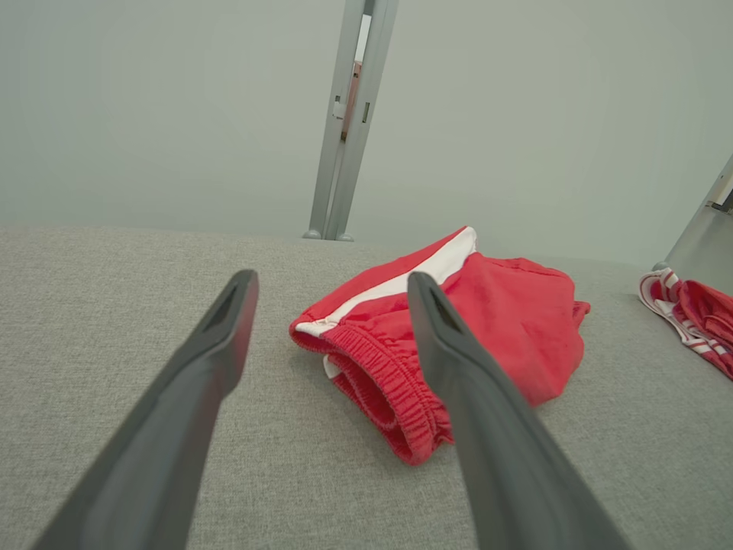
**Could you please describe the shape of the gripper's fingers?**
They are long and narrow with rounded tips.

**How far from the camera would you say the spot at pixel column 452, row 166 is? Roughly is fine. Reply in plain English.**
The spot at pixel column 452, row 166 has a depth from the camera of 0.77m.

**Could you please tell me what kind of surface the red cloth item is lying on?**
It is lying on a flat grey surface that looks like woven fabric.

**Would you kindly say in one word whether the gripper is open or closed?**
Open

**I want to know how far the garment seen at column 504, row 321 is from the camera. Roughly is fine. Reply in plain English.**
By my estimate, the garment seen at column 504, row 321 is 0.30m from the camera.

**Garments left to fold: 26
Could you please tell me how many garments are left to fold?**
There are 26 garments left to fold.

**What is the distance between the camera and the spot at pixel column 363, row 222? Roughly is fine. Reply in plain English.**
From the lens, the spot at pixel column 363, row 222 is about 0.79m away.

